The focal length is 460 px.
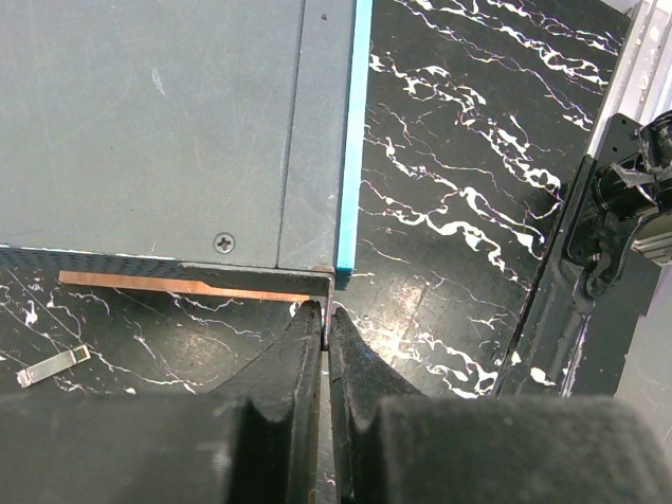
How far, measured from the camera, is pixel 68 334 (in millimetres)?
396

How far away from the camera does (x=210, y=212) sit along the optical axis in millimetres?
120

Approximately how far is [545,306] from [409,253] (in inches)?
6.22

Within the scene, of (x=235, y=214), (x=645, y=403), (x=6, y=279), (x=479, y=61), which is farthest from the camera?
(x=479, y=61)

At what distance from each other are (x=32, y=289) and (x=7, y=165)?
0.337 meters

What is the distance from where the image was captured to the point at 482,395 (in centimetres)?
45.1

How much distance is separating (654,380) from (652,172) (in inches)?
8.87

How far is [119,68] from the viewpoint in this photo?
0.127 m

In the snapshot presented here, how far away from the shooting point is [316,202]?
123mm

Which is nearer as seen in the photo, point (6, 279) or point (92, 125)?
point (92, 125)

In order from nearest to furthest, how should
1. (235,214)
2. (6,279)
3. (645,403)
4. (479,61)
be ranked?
(235,214) < (6,279) < (645,403) < (479,61)

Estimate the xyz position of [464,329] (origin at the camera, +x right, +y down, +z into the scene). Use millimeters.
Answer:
(129, 78, 462)

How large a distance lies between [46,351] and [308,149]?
1.236 ft

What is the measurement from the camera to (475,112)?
51.9cm

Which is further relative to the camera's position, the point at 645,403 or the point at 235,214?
the point at 645,403

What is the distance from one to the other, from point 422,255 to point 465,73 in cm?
22.5

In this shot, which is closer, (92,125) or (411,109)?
(92,125)

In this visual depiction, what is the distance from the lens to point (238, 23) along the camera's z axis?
0.132 m

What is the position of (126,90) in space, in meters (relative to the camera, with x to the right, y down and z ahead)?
(-0.058, -0.045, 0.125)

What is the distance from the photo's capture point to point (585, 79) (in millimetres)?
558

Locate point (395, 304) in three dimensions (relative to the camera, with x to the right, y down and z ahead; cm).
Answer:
(5.9, 5.2, 45.4)

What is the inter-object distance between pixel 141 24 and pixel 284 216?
0.230ft

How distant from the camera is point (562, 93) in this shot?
1.795ft
